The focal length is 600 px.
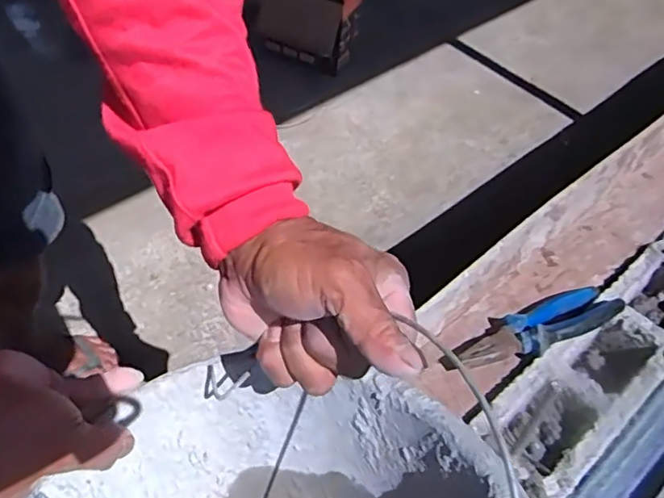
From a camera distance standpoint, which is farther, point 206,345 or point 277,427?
point 206,345

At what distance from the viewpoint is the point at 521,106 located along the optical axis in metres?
1.695

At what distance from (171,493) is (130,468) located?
46 millimetres

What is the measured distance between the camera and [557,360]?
0.594 metres

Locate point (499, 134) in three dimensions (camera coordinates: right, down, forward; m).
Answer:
(0.434, -0.299, 1.608)

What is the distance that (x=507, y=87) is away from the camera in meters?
1.788

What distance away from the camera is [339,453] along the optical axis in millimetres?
411

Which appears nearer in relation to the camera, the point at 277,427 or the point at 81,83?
the point at 277,427

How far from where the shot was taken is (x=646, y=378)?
57.9 cm

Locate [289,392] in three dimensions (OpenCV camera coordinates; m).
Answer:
(-0.029, 0.097, 0.396)

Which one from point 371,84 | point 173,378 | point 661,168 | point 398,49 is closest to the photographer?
point 173,378

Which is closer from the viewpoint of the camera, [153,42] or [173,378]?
[153,42]

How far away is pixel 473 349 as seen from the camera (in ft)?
1.953

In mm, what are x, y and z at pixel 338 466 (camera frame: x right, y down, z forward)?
(4, 154, 419)

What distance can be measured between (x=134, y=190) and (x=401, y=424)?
1139 mm

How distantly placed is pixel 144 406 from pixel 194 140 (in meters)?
0.183

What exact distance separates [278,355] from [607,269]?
527mm

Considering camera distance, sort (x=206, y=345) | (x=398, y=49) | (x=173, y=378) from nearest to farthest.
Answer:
(x=173, y=378) < (x=206, y=345) < (x=398, y=49)

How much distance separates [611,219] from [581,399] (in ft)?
0.998

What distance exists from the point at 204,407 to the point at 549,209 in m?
0.458

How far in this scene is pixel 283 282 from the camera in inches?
10.76

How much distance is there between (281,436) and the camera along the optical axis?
0.417 meters

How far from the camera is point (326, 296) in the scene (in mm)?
266
